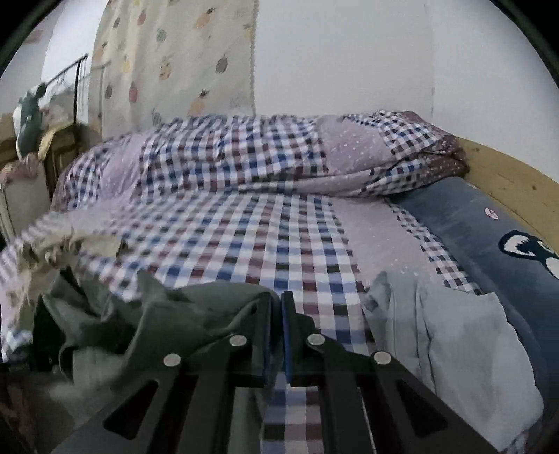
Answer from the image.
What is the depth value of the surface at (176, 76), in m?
0.844 metres.
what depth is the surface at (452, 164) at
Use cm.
About 60.8 centimetres.
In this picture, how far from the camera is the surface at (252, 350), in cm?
Maybe 7.2 centimetres.
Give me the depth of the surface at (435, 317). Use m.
It's about 0.231 metres away.
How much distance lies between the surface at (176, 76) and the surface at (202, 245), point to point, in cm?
111.0 centimetres or so.
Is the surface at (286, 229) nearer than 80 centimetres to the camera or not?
Yes.
